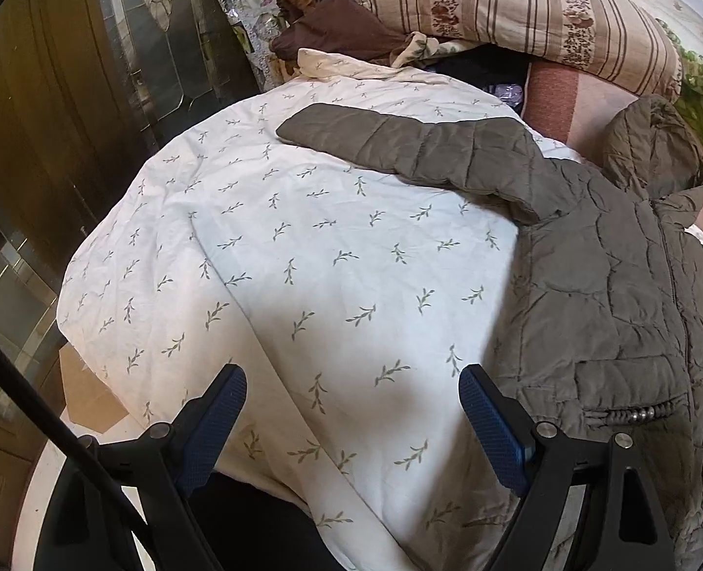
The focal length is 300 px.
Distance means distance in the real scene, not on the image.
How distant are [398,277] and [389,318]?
0.136 feet

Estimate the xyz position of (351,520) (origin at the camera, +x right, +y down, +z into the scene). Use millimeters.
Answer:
(0, 140, 139)

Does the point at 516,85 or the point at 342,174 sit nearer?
the point at 342,174

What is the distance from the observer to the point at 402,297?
23.8cm

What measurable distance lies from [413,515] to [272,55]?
101.3 centimetres

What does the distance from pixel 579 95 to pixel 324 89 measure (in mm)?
528

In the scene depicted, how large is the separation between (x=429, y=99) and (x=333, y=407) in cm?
54.3

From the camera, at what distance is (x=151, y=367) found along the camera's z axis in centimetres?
20.8

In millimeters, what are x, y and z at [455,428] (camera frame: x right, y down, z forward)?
(70, 97, 179)

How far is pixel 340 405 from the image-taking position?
7.44 inches

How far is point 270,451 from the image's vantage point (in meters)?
0.162

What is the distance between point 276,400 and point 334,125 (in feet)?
1.197

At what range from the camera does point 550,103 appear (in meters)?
0.435

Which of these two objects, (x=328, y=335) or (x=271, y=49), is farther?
(x=271, y=49)

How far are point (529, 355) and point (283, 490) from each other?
18.8cm

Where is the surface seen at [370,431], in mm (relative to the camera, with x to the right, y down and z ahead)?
(12, 94, 179)

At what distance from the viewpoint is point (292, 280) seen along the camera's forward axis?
0.250 metres

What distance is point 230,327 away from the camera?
0.691 ft

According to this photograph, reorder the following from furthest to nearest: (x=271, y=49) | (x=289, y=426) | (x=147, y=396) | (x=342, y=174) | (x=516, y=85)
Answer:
1. (x=271, y=49)
2. (x=516, y=85)
3. (x=342, y=174)
4. (x=147, y=396)
5. (x=289, y=426)

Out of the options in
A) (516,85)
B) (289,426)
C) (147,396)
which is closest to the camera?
(289,426)

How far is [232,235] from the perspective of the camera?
28.8 cm

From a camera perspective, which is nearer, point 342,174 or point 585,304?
point 585,304

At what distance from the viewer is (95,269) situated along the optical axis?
0.902 feet
